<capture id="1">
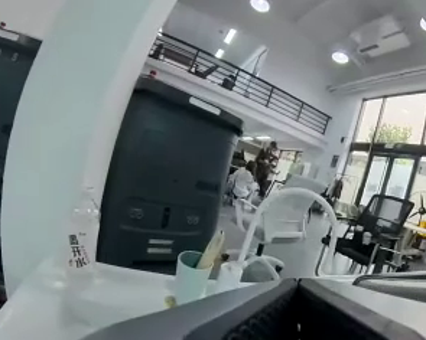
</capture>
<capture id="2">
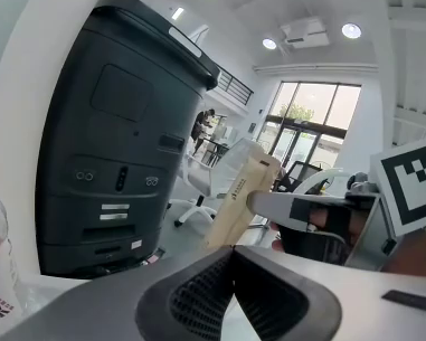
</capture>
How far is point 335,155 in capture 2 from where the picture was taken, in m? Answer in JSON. {"answer_m": 4.05}
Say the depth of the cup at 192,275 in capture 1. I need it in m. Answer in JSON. {"answer_m": 0.47}
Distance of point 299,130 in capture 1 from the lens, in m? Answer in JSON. {"answer_m": 6.32}
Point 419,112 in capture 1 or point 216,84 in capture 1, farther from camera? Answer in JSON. {"answer": "point 216,84 in capture 1"}
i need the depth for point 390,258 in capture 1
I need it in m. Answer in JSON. {"answer_m": 1.27}
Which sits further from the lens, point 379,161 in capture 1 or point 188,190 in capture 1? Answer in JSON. {"answer": "point 379,161 in capture 1"}
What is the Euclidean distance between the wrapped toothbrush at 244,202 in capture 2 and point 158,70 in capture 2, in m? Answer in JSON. {"answer_m": 0.46}
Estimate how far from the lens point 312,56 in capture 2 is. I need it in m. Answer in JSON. {"answer_m": 4.18}
